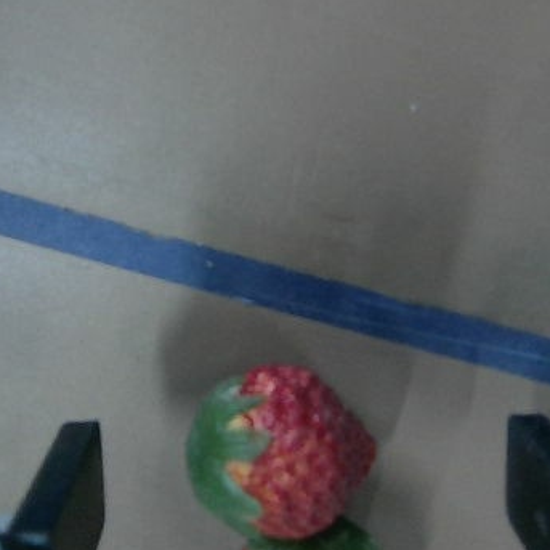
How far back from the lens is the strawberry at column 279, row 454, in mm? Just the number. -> 134
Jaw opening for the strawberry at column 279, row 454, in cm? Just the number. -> 3.3
